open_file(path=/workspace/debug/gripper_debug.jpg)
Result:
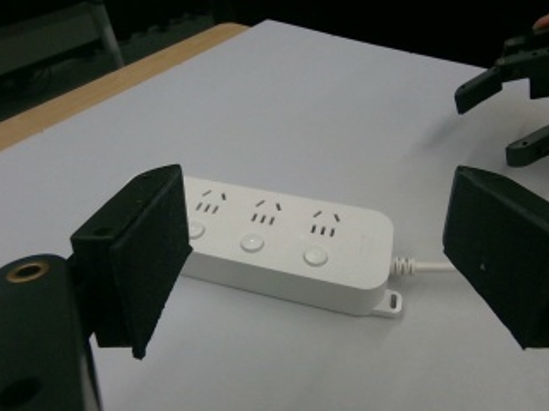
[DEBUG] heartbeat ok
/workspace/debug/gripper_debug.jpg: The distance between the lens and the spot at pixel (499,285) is 8.6 cm.
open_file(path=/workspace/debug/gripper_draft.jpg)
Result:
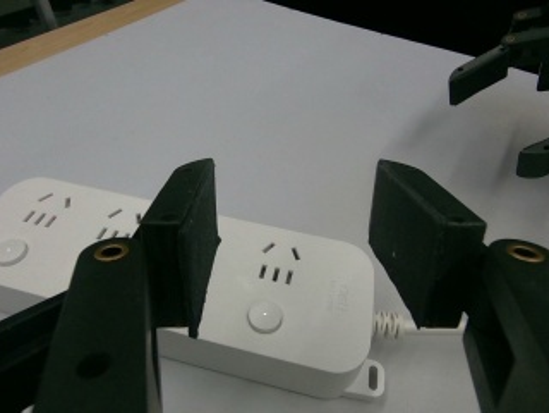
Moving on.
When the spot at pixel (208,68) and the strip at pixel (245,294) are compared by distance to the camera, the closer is the strip at pixel (245,294).
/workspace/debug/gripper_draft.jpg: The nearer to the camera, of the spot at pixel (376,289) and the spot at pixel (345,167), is the spot at pixel (376,289).
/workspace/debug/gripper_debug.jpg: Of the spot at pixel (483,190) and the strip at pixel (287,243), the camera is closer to the spot at pixel (483,190).
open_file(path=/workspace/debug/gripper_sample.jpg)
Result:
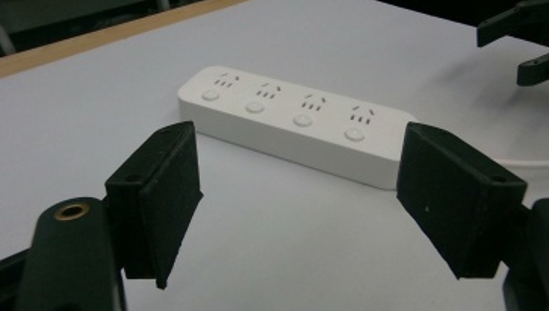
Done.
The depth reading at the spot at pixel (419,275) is 20.1 cm.
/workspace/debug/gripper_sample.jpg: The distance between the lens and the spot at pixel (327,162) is 25.9 cm.
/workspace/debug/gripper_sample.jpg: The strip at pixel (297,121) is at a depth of 26.0 cm.
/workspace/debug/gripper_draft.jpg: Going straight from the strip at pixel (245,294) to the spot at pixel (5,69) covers 37.9 cm.
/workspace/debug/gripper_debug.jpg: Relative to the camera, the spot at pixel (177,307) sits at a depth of 24.9 cm.
